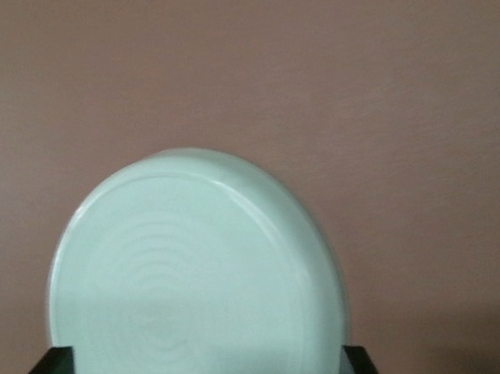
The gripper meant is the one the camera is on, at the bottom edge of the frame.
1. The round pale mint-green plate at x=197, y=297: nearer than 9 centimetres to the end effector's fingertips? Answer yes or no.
Yes
